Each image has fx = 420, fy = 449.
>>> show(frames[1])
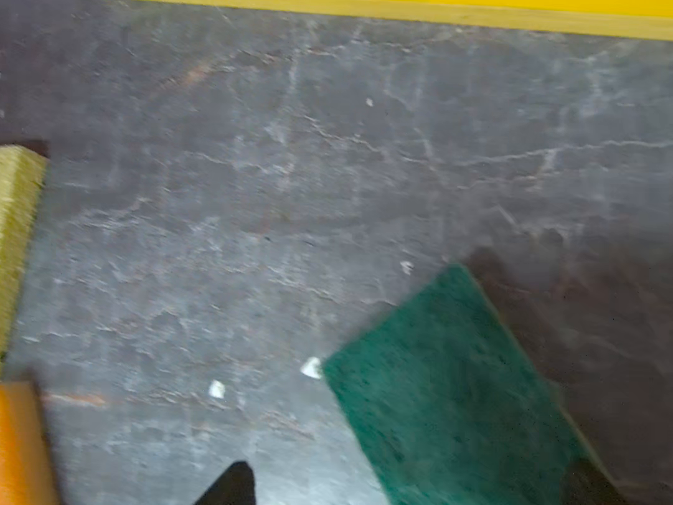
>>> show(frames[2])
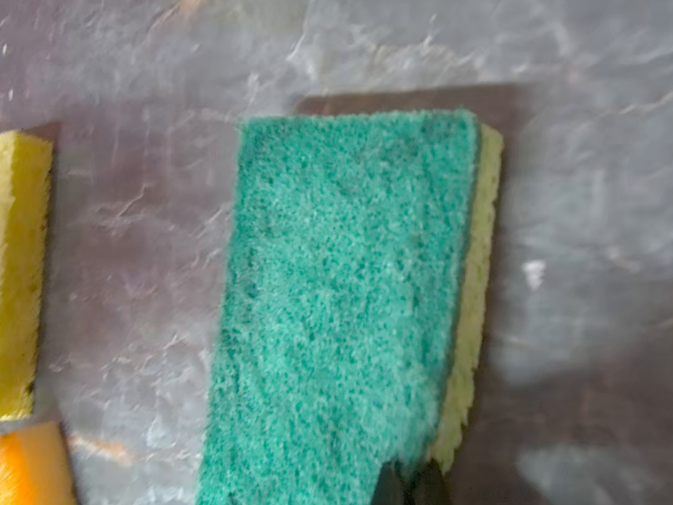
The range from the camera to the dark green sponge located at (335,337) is 101 mm.
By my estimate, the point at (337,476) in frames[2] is 99 mm from the camera.
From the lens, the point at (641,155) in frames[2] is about 82 mm away.
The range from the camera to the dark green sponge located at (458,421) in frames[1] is 148 mm.
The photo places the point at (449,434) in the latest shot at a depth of 94 mm.
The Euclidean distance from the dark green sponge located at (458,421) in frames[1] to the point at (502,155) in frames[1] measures 106 mm.
